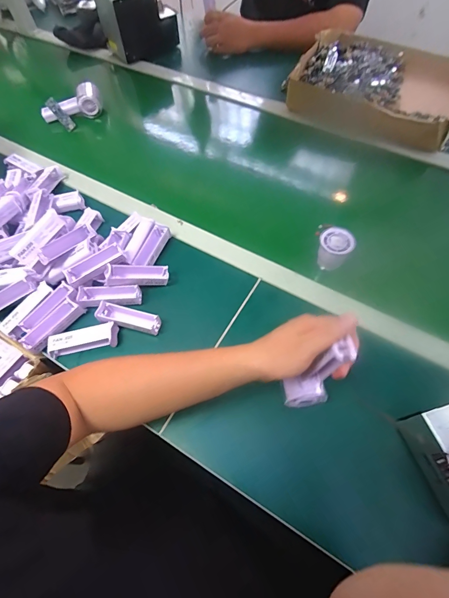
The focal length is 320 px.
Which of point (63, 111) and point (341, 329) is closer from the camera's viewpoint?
point (341, 329)

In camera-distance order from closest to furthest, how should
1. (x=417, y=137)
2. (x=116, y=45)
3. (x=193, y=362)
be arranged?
(x=193, y=362) → (x=417, y=137) → (x=116, y=45)

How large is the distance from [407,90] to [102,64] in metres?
0.89

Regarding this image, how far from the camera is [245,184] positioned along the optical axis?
2230 millimetres

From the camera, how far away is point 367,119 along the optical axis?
73.5 cm

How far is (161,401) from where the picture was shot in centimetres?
39.5

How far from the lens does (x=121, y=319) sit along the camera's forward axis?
1.703 feet

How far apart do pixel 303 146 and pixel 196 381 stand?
231.2cm

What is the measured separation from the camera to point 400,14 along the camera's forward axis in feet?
5.09

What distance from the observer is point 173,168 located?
222.0 centimetres

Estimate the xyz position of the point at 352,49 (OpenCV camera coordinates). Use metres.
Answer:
(0.325, -0.633, 0.821)

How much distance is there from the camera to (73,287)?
0.54 metres

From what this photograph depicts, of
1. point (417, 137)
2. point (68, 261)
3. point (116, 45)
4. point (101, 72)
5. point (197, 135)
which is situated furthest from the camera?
point (197, 135)

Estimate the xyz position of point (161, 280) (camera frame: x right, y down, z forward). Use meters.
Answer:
(-0.107, -0.031, 0.550)

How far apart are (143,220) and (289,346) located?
381 millimetres

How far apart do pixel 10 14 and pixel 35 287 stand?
1.19 m

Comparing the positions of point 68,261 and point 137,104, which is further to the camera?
point 137,104

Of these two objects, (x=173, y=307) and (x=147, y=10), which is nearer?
(x=173, y=307)

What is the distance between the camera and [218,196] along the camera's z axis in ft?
7.55

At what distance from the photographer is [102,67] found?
1.01 meters

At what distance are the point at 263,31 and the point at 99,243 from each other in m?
0.79

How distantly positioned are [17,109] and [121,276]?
1770 mm

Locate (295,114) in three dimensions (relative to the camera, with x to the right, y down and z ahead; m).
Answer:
(0.177, -0.459, 0.805)
